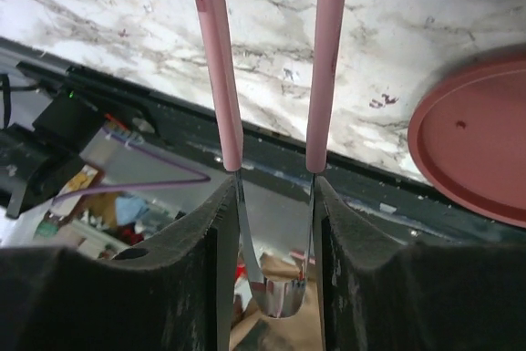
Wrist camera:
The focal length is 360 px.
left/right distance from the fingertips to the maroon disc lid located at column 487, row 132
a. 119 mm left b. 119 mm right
b
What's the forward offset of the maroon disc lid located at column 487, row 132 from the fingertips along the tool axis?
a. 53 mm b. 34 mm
a
